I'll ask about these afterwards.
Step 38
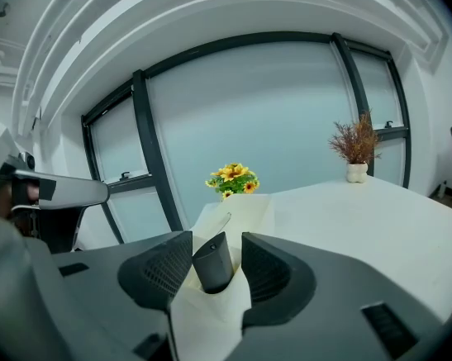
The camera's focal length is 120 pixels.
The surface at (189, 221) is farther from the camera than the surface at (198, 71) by 12.4 in.
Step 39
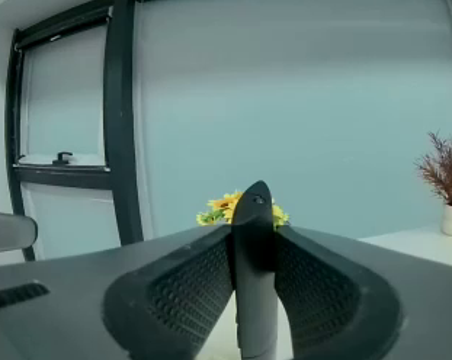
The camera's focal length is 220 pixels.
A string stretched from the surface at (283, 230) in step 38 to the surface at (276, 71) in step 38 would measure 38.3 in.
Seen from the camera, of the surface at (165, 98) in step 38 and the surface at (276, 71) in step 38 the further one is the surface at (165, 98) in step 38.
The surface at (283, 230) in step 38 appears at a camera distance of 12.2 in.
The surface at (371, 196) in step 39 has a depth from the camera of 32.0 in.
